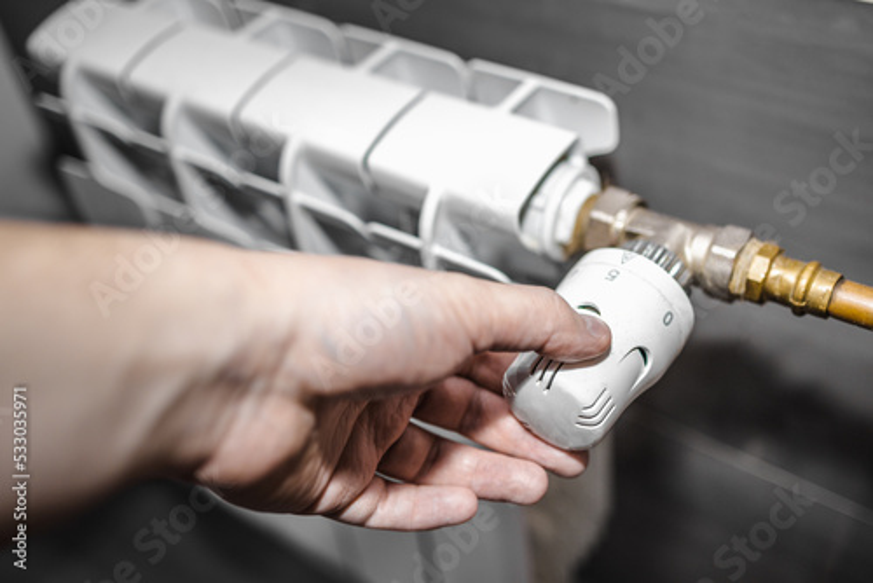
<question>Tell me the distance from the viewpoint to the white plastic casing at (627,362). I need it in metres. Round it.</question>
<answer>0.44</answer>
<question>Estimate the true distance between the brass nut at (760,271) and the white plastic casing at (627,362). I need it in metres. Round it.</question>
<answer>0.07</answer>
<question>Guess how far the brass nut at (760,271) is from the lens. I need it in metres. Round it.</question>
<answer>0.46</answer>
